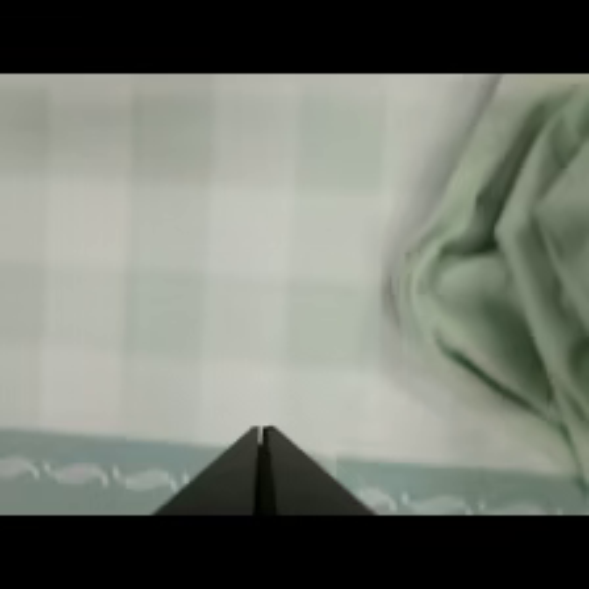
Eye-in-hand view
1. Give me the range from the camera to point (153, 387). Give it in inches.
The camera is 11.8 in from point (153, 387).
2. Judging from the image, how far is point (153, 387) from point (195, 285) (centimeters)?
The distance is about 5.5 cm.
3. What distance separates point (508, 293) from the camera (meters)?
I'd estimate 0.276 m.
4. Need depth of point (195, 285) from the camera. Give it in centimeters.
The camera is 29.5 cm from point (195, 285).
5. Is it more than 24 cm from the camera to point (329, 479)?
no
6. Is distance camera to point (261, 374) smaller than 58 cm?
yes
